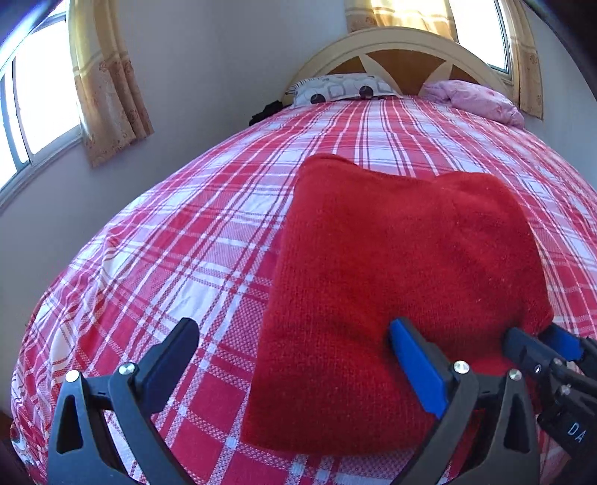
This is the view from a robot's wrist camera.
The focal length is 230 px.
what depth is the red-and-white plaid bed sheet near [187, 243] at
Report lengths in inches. 10.0
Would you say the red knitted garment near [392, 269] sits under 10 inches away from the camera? Yes
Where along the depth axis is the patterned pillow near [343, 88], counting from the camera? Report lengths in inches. 37.7
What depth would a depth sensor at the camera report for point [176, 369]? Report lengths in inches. 3.2
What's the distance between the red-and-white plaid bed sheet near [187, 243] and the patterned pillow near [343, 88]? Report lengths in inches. 46.9
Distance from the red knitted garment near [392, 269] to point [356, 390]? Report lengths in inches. 2.9
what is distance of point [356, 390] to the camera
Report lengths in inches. 3.1
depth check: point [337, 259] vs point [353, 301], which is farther point [337, 259]
